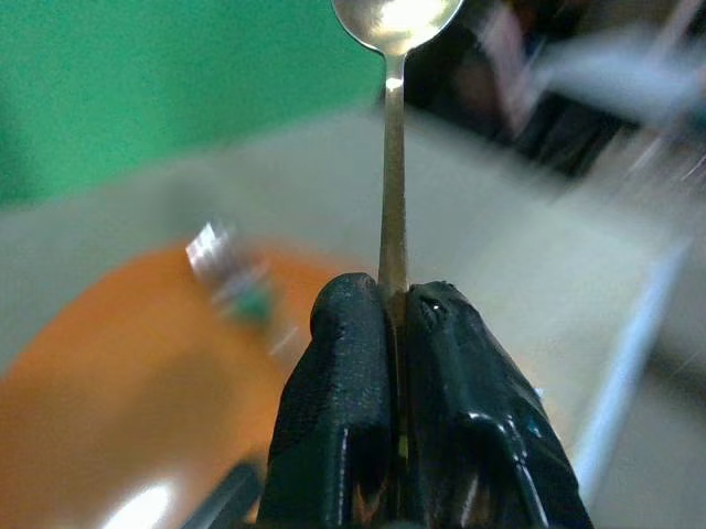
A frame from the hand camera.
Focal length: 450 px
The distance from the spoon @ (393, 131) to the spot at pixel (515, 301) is 227 mm.
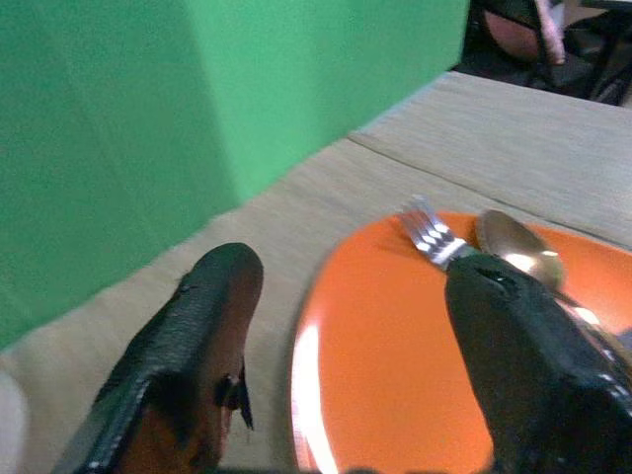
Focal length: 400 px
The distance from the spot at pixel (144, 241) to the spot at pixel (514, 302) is 259 mm.
